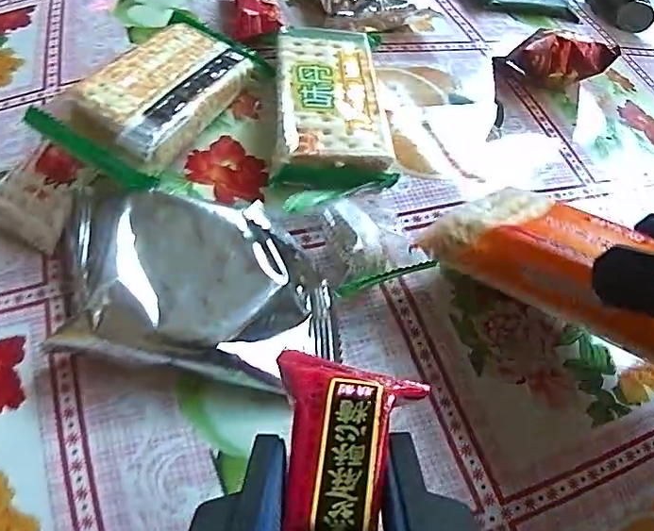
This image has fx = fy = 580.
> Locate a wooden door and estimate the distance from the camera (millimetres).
Not in this picture.
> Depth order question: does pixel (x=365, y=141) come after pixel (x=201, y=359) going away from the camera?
Yes.
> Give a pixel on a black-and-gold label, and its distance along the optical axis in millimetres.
(x=342, y=484), 105 millimeters
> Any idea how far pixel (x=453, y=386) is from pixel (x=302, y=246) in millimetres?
71 millimeters.
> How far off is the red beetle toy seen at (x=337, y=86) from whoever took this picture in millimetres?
No red beetle toy in view.
